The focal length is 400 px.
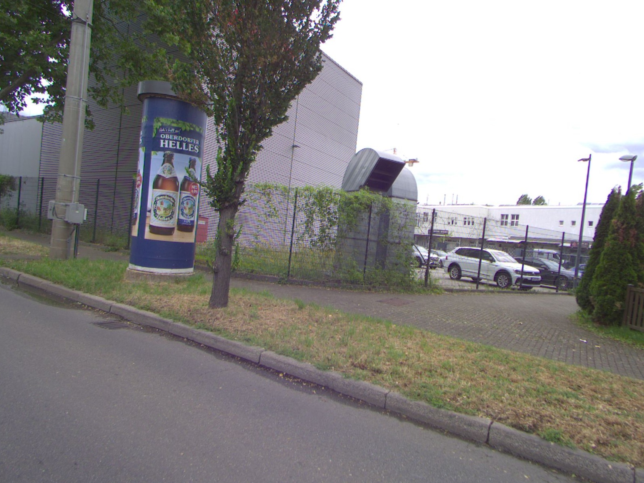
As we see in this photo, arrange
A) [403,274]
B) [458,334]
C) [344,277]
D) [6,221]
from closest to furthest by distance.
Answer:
1. [458,334]
2. [344,277]
3. [403,274]
4. [6,221]

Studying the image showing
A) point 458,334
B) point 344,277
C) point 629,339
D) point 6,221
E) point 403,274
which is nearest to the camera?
point 458,334

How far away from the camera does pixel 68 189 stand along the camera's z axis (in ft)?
35.8

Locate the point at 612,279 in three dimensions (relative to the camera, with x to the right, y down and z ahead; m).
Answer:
(6.98, 0.87, 9.16)

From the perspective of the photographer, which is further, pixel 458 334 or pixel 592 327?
pixel 592 327

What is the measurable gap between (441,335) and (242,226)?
3.92 m

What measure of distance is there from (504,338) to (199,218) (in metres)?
7.09

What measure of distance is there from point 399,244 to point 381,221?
961mm

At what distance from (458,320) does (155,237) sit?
6.84m

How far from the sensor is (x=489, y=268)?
56.8 feet

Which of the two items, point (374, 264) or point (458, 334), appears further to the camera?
point (374, 264)

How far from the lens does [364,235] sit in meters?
11.9

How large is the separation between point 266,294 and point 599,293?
8.04 meters

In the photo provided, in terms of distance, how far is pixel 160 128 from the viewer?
8.70 meters

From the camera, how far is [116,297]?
7.36m

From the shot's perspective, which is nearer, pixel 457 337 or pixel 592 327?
pixel 457 337

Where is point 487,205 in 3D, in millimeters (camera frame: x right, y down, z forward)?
(33253, -6969, 78324)

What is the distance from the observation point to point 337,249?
1171cm

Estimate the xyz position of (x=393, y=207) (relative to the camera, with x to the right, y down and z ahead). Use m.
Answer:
(2.16, -0.99, 11.97)

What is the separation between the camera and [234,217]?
260 inches

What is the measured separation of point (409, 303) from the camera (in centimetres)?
1022

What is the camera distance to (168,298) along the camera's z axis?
284 inches

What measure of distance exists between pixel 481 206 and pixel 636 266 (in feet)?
232
